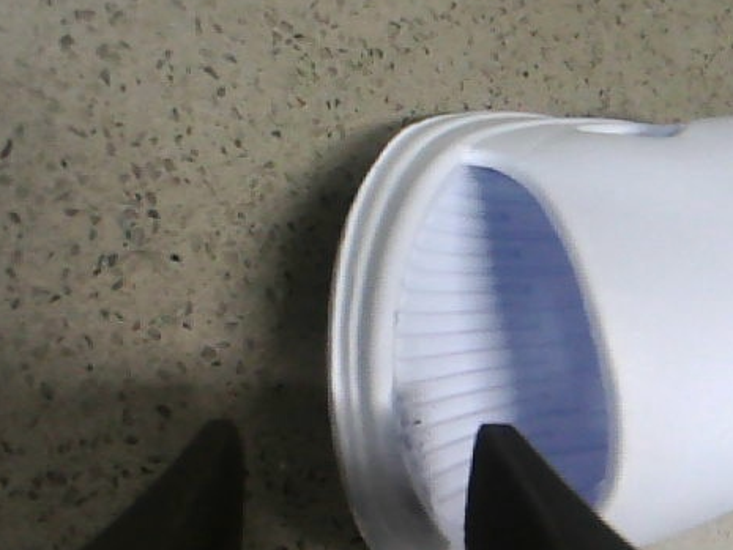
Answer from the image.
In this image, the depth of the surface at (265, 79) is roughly 0.162 m.
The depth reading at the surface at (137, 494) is 0.136 m.
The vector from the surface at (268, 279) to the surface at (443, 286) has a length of 0.035 m.
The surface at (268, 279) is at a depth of 0.155 m.
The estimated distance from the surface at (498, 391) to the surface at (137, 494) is 0.067 m.
